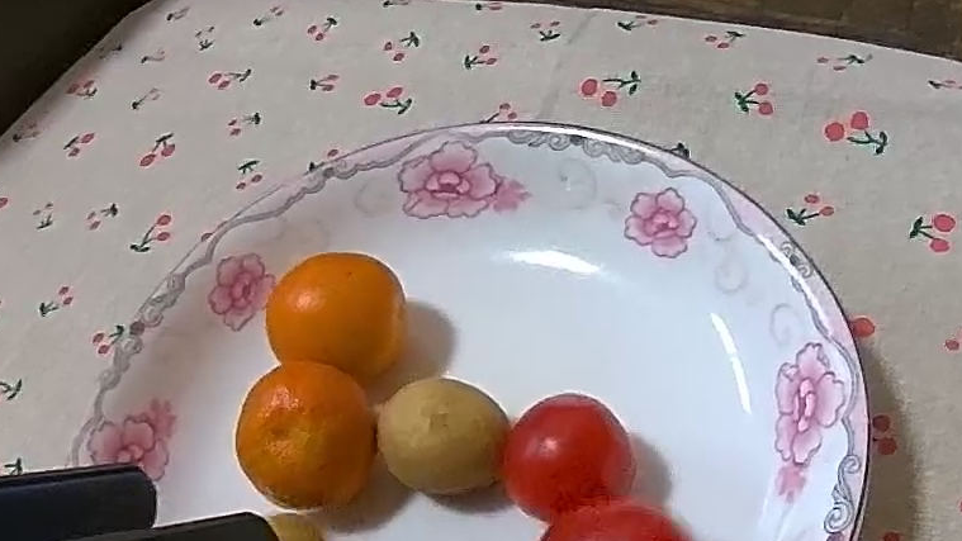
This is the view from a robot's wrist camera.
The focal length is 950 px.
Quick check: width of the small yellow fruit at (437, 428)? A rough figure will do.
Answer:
3 cm.
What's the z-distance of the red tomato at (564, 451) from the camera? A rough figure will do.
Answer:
20 cm.
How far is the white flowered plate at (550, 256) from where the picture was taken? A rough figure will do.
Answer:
25 cm.
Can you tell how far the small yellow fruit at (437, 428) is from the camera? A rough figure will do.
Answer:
20 cm.
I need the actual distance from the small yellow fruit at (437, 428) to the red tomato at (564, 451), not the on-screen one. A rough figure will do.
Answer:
3 cm.
